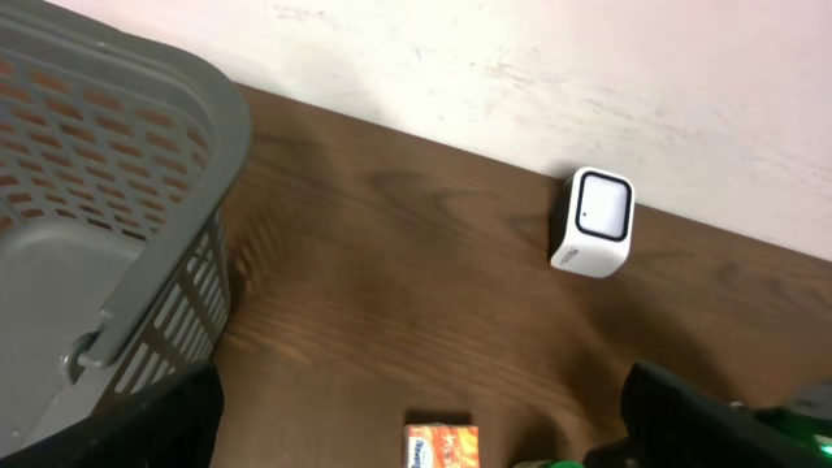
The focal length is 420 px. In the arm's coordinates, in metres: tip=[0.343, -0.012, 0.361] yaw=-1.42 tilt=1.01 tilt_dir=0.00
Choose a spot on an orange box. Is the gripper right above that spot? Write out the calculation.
Orange box: pixel (443, 446)
Going straight down, the gripper lands at: (327, 461)
Offset right in the image: about 0.107 m
Offset up in the image: about 0.013 m
Image right, in the arm's axes = (cos(yaw), sin(yaw)) = (cos(-1.42), sin(-1.42)) = (0.150, -0.989)
Image up, in the arm's axes = (-sin(yaw), cos(yaw)) = (0.989, 0.150)
Move = offset right * image right + offset up * image up = 0.107 * (0.150, -0.989) + 0.013 * (0.989, 0.150) = (0.029, -0.104) m
Goal = tip + move = (0.343, -0.012) + (0.029, -0.104) = (0.372, -0.116) m
Length of the move = sqrt(0.029^2 + (-0.104)^2) = 0.108 m
Lined up (within 0.02 m)? 0.108 >= 0.02, so no
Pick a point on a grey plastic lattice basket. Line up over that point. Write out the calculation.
Grey plastic lattice basket: pixel (125, 130)
Going straight down, the gripper lands at: (327, 461)
Offset right in the image: about -0.185 m
Offset up in the image: about 0.207 m
Image right, in the arm's axes = (cos(yaw), sin(yaw)) = (cos(-1.42), sin(-1.42)) = (0.150, -0.989)
Image up, in the arm's axes = (-sin(yaw), cos(yaw)) = (0.989, 0.150)
Move = offset right * image right + offset up * image up = -0.185 * (0.150, -0.989) + 0.207 * (0.989, 0.150) = (0.177, 0.214) m
Goal = tip + move = (0.343, -0.012) + (0.177, 0.214) = (0.520, 0.202) m
Length of the move = sqrt(0.177^2 + 0.214^2) = 0.278 m
Lined up before the move (within 0.02 m)? 0.278 >= 0.02, so no
